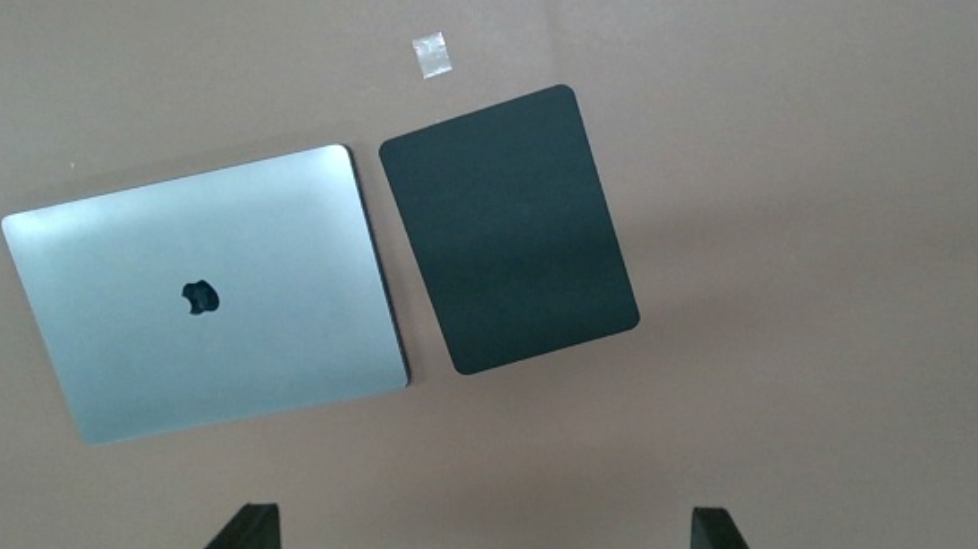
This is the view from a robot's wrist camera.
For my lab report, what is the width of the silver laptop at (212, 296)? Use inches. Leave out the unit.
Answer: 8.2
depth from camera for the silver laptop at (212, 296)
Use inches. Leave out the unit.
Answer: 22.8
